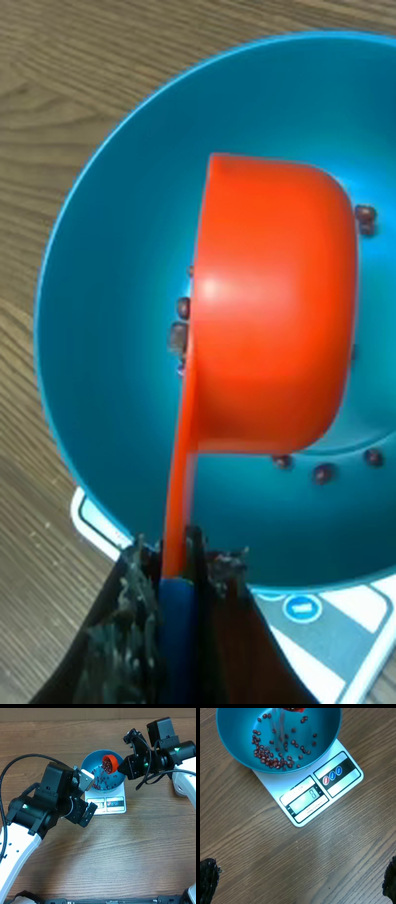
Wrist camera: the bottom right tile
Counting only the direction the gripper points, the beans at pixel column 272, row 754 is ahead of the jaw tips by 0.23m.
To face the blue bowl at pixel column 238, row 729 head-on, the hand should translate 0.10m left and 0.06m up.
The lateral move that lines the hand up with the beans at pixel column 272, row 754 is 0.05m left.
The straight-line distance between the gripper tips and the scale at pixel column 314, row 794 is 0.22m.
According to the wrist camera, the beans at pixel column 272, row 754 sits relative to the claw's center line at 0.02m up.
